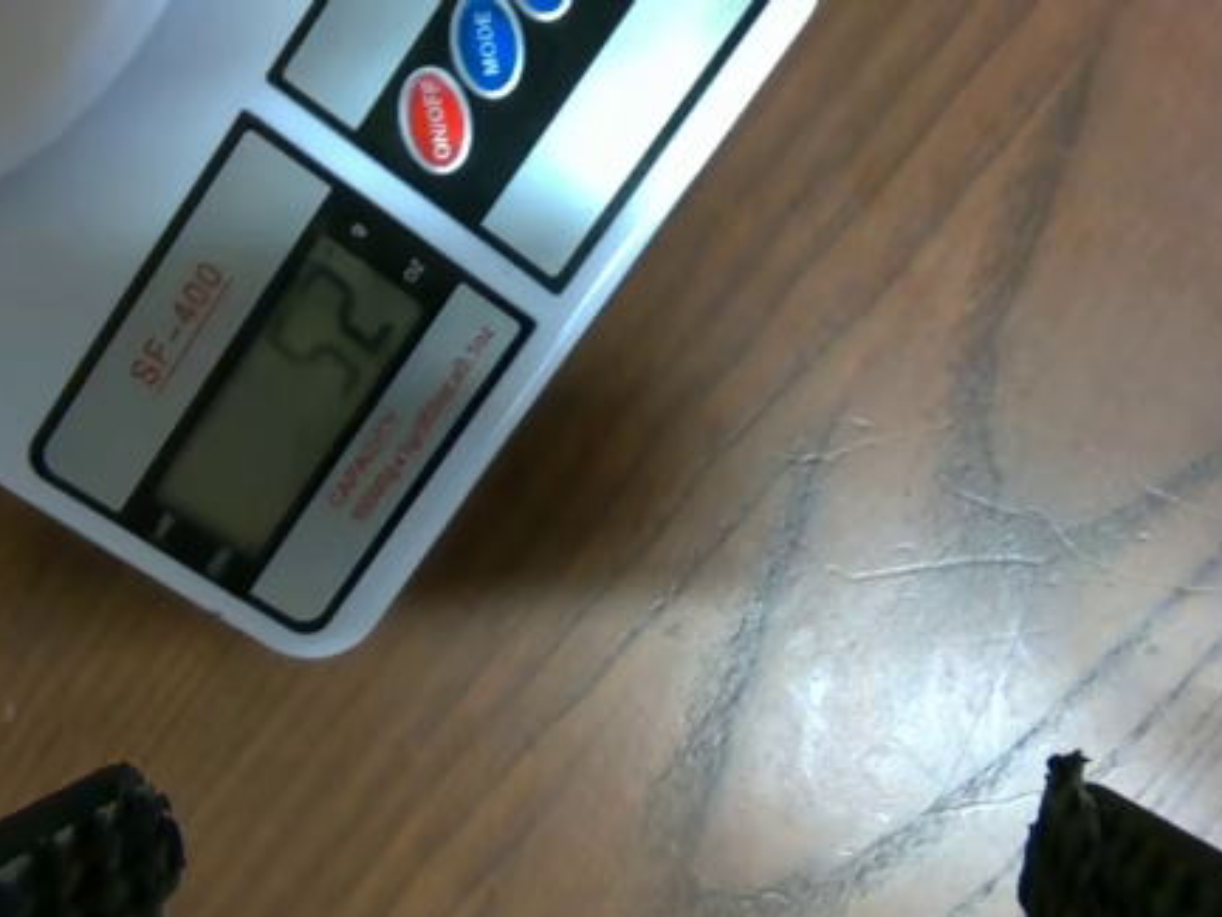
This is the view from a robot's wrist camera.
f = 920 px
**To slide the scale seen at (230, 325) toward the centre of the photo, which side of it should I push, right or left?
(1) left
(2) right**
1

**To centre the scale seen at (230, 325) in the frame, would a right or left pan of the camera help?
(1) right
(2) left**
2

